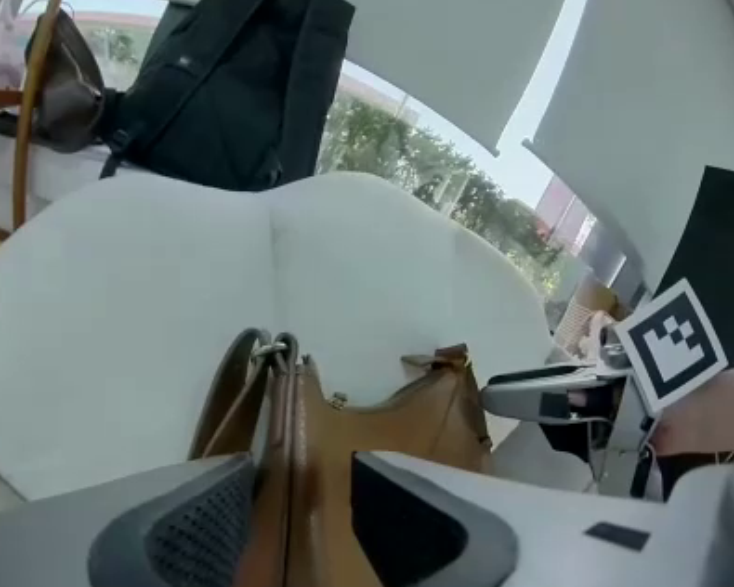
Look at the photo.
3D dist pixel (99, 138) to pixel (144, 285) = 40.3 cm.
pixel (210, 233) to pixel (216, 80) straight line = 36.9 cm.
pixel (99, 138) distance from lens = 28.2 cm.
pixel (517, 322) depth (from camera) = 38.4 cm.
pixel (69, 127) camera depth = 24.7 cm.
